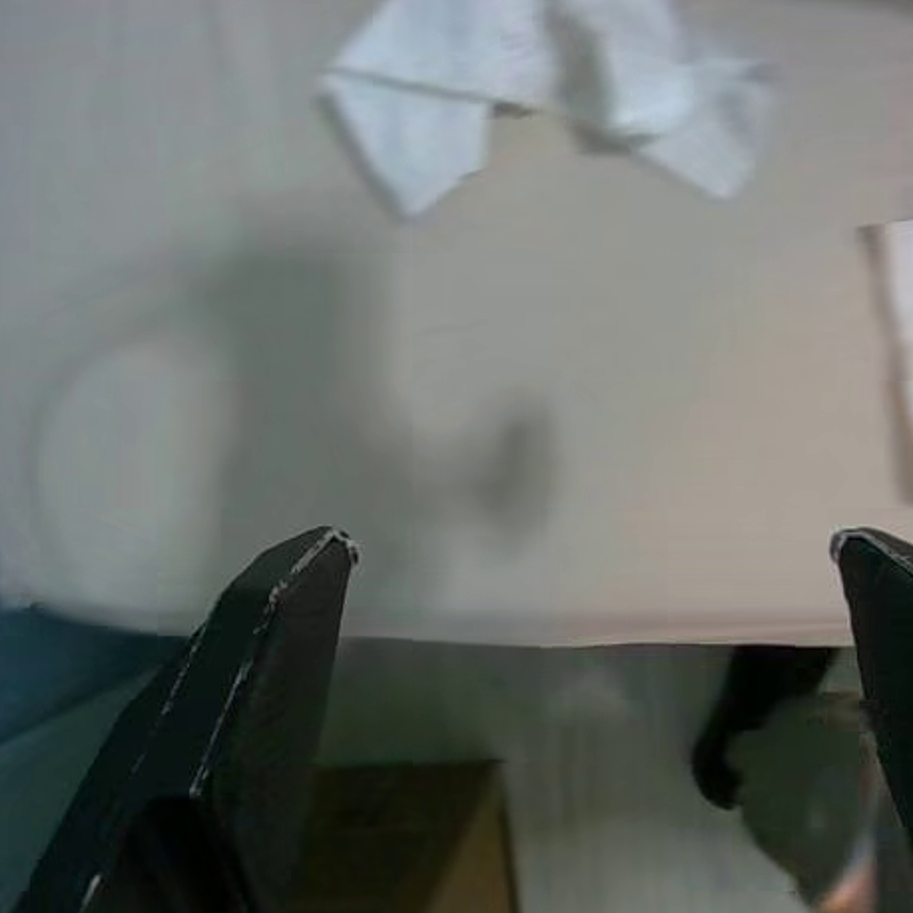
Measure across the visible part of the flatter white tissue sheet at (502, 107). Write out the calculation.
Actual size ≈ 15.7 cm
Edge pixels: (331, 107), (766, 107)
Size in the image = 766 - 331 = 435 px
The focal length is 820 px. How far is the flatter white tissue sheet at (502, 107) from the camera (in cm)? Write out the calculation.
Distance = focal length · actual size / size in the image = 820 · 15.7 / 435 = 29.6 cm
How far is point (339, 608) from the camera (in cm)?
10.6
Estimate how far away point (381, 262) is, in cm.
29.6
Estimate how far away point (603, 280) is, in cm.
27.4
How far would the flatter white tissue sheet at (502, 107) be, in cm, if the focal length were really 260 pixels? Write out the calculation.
Distance = focal length · actual size / size in the image = 260 · 15.7 / 435 = 9.4 cm
